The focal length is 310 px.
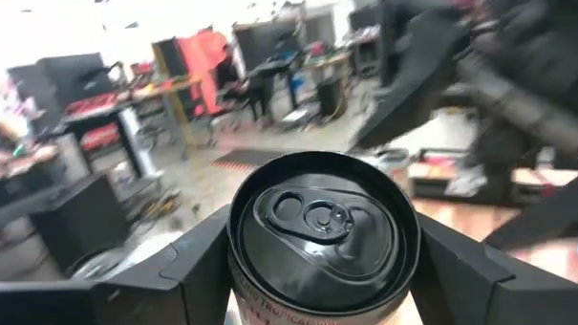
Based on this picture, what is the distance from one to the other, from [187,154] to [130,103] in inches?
53.01

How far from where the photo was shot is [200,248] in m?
0.072

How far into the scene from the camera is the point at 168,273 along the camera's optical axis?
0.060 meters

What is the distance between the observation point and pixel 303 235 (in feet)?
0.271

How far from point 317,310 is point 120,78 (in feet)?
11.567

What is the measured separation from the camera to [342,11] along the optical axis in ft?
17.059

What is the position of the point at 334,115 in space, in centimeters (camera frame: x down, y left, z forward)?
(-68.8, -66.8, 452.7)

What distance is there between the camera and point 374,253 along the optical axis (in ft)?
0.267

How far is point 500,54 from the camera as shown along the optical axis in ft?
0.500

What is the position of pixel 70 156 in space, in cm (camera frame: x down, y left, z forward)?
(-5.9, 211.3, 296.4)

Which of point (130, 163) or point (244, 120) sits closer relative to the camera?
point (130, 163)

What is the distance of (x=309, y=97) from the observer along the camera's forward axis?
5.195 m

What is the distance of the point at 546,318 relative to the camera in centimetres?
4.9

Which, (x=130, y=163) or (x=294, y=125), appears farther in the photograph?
(x=294, y=125)

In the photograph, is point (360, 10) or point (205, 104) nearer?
point (205, 104)

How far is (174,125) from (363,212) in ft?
15.431

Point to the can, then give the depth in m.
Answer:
(322,228), 0.084 m

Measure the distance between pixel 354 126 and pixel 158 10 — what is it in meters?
3.575
